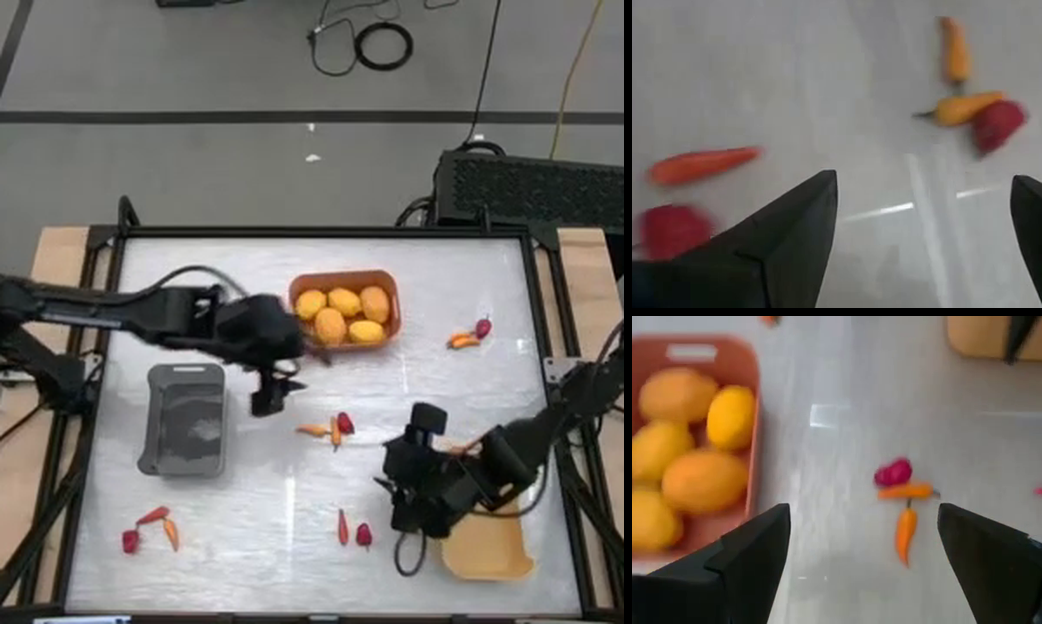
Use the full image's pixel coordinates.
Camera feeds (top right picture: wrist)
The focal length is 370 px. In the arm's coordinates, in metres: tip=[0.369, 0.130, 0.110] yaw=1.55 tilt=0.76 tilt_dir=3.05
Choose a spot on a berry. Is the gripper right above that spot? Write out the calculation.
Berry: at (670, 227)
Going straight down, the gripper lands at: (897, 233)
Gap right in the picture ≈ -0.115 m
Gap up in the picture ≈ -0.002 m
Picture right, in the arm's axes = (cos(yaw), sin(yaw)) = (cos(1.55), sin(1.55)) = (0.021, 1.000)
Picture up, in the arm's axes = (-sin(yaw), cos(yaw)) = (-1.000, 0.021)
Move = gap right * picture right + gap up * picture up = -0.115 * (0.021, 1.000) + (-0.002) * (-1.000, 0.021) = (0.000, -0.115) m
New position = tip + move = (0.369, 0.130) + (0.000, -0.115) = (0.369, 0.015) m
Distance to move = sqrt(0.000^2 + (-0.115)^2) = 0.115 m
Lined up (within 0.02 m)? 0.115 >= 0.02, so no
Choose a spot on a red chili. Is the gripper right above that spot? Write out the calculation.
Red chili: at (703, 164)
Going straight down, the gripper lands at: (897, 233)
Gap right in the picture ≈ -0.110 m
Gap up in the picture ≈ 0.034 m
Picture right, in the arm's axes = (cos(yaw), sin(yaw)) = (cos(1.55), sin(1.55)) = (0.021, 1.000)
Picture up, in the arm's axes = (-sin(yaw), cos(yaw)) = (-1.000, 0.021)
Move = gap right * picture right + gap up * picture up = -0.110 * (0.021, 1.000) + 0.034 * (-1.000, 0.021) = (-0.036, -0.109) m
New position = tip + move = (0.369, 0.130) + (-0.036, -0.109) = (0.333, 0.021) m
Distance to move = sqrt((-0.036)^2 + (-0.109)^2) = 0.115 m
Lined up (within 0.02 m)? 0.115 >= 0.02, so no
